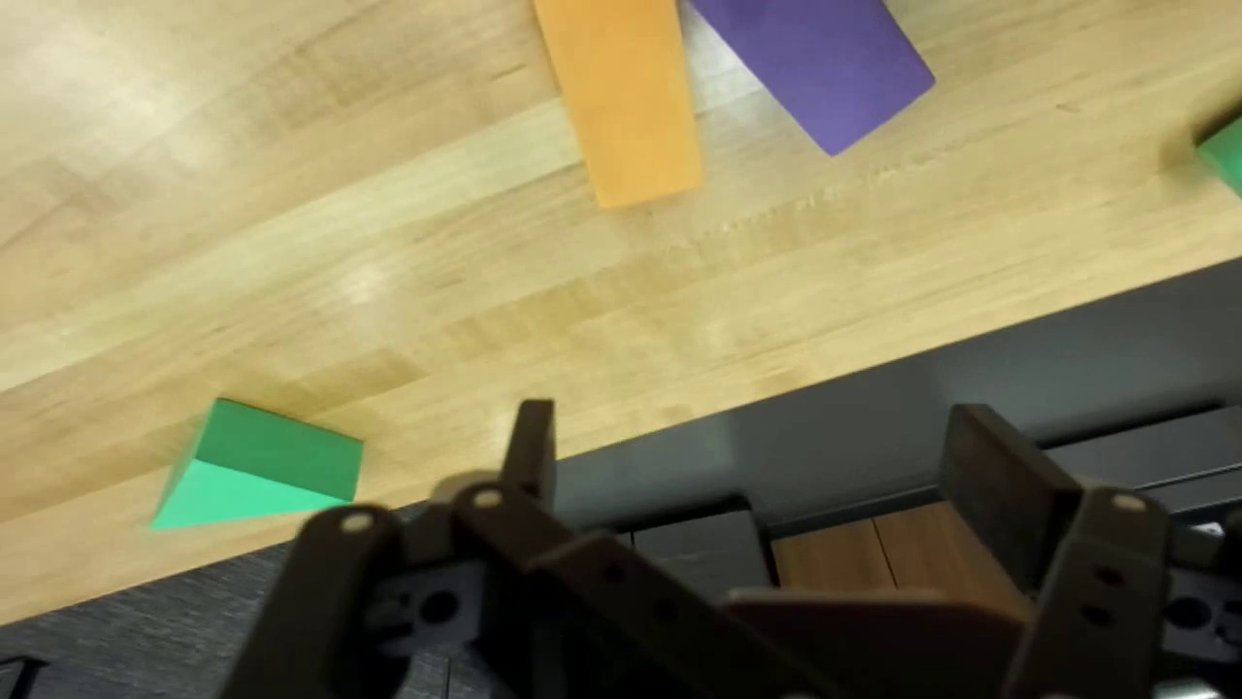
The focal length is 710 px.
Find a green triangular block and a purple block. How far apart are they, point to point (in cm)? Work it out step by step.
Green triangular block: at (269, 464), depth ≈ 33.7 cm
Purple block: at (826, 49), depth ≈ 20.3 cm
Offset in the image plane ≈ 26.5 cm
Depth offset = 33.7 − 20.3 = 13.4 cm
Distance = √(offset in the image plane² + depth offset²) = √(26.5² + 13.4²) = 29.7 cm
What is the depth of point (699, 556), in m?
2.325
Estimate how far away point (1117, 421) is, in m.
2.188
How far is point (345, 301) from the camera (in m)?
0.301
